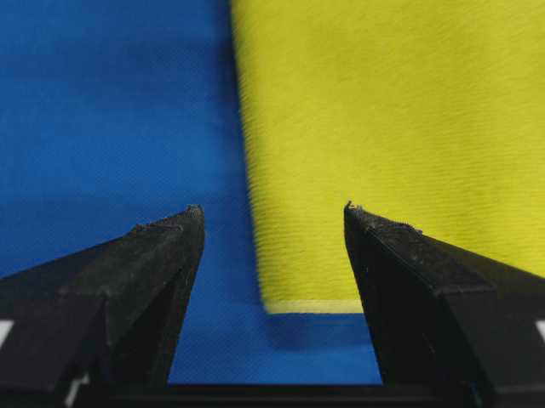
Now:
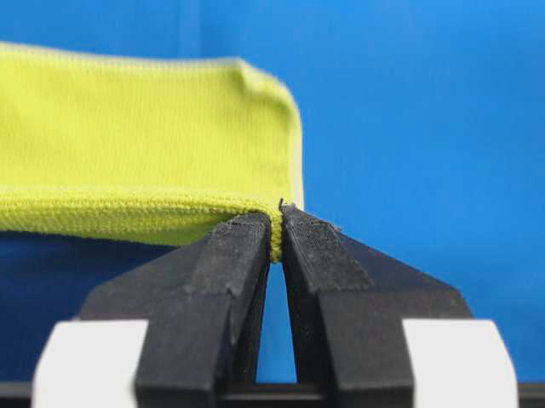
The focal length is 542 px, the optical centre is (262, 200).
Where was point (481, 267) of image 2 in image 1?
out of view
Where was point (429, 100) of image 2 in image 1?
out of view
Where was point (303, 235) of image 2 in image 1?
on the gripper
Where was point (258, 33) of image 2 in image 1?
out of view
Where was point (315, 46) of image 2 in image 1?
out of view
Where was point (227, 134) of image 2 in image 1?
out of view
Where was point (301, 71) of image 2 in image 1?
out of view
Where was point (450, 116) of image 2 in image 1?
out of view
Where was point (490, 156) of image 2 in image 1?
out of view
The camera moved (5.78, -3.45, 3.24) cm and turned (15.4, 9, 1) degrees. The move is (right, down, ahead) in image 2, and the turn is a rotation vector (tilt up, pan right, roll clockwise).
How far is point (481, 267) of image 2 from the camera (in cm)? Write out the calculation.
In image 1: out of view, so can't triangulate
Depth by eye ≈ 23.5 cm
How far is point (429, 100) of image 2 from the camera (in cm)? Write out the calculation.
In image 1: out of view, so can't triangulate
Depth by eye ≈ 27.0 cm
